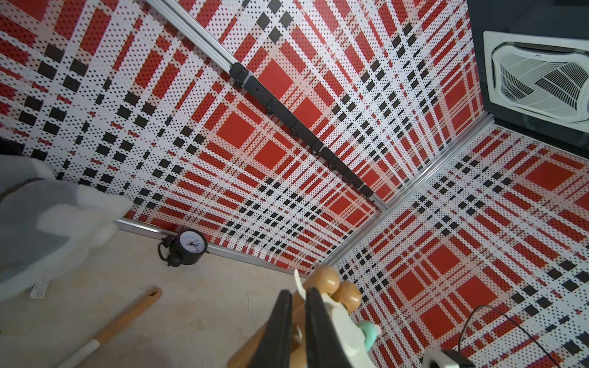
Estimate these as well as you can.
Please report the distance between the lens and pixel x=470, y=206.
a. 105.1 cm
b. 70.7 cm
b.
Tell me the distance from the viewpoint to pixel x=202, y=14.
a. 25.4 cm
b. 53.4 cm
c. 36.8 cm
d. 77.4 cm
c.
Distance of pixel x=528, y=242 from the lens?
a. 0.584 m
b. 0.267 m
a.
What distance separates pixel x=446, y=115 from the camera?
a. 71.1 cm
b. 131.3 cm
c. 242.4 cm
a.
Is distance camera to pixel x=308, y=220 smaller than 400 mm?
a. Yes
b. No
b.
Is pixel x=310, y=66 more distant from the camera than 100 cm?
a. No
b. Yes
a.
